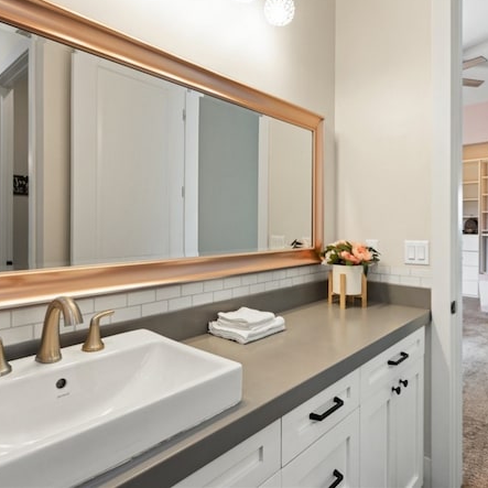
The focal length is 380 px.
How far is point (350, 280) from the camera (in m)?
1.77
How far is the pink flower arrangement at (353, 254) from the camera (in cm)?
178.7
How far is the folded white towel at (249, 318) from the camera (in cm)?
131.1
